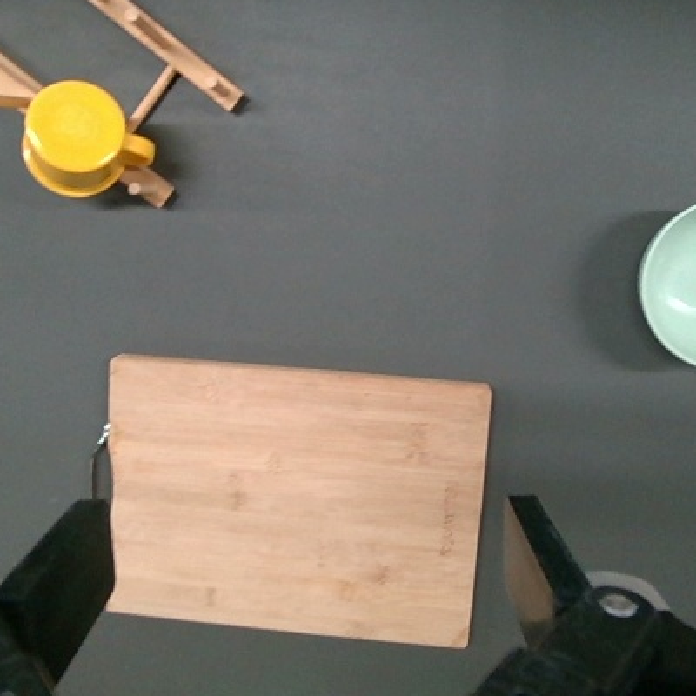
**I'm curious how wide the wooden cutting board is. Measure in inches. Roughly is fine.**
13

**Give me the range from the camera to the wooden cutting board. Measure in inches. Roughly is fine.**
23

